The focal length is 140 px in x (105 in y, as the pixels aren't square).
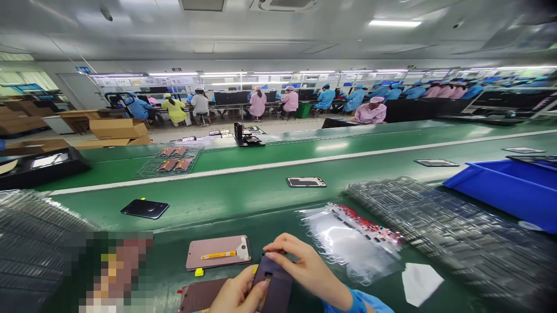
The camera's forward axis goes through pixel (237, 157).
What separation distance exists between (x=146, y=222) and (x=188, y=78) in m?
4.46

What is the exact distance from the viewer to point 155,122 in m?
4.76

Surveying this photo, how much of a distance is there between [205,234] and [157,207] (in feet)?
0.80

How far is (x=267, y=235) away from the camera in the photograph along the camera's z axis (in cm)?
40.2

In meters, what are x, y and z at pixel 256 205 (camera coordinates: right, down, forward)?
(0.073, 0.239, 0.515)

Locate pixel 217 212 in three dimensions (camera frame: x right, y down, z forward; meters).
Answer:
(-0.069, 0.260, 0.490)

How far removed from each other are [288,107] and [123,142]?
4588 millimetres

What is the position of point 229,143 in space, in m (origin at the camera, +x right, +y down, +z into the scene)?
(-0.059, -0.157, 1.124)

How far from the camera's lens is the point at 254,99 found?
3885 millimetres

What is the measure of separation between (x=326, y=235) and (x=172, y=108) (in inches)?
173.15

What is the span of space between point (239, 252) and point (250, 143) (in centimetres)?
84.4

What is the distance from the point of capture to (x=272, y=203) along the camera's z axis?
20.63 inches

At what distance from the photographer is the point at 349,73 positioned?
4393 mm

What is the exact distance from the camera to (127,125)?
1.86 meters

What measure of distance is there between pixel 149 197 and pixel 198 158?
1.260 ft

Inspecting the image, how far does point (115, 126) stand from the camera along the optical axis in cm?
184.7

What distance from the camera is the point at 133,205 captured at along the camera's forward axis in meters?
0.54

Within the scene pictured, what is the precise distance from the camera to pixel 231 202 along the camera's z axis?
1.767ft
